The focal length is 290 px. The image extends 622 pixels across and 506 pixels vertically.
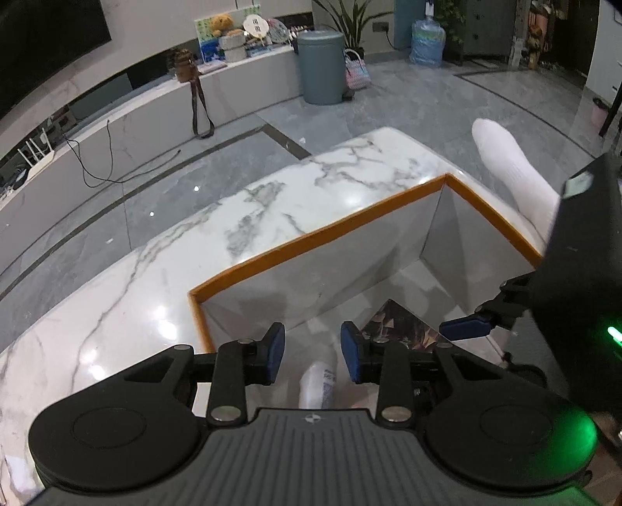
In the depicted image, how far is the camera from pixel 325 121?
1283mm

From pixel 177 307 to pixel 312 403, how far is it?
0.189 meters

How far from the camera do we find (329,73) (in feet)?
4.130

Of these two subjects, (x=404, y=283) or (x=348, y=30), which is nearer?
(x=404, y=283)

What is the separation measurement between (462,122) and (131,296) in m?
1.575

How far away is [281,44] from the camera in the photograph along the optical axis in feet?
4.253

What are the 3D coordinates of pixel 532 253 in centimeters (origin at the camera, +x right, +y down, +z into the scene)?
(15.3, -0.4, 15.9)

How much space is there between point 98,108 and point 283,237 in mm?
1568

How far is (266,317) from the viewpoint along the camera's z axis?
0.223m

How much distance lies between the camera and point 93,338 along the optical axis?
0.888ft

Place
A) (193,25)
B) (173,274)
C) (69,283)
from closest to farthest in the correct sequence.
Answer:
1. (173,274)
2. (69,283)
3. (193,25)

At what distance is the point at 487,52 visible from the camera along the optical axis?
1.876 metres

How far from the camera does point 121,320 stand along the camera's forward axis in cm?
28.5

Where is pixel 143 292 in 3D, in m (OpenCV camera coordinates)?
(-0.203, 0.038, 0.306)

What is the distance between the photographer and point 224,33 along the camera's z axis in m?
1.135

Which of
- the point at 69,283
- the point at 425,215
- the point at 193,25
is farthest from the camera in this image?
the point at 193,25

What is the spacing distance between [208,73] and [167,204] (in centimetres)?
71.2

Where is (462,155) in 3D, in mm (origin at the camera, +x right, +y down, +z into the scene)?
(647, -451, 1076)

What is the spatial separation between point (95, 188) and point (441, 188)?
154.4 cm

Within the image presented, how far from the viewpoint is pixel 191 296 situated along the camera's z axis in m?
0.160

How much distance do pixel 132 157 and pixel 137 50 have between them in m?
0.593

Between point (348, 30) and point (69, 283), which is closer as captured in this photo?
point (69, 283)
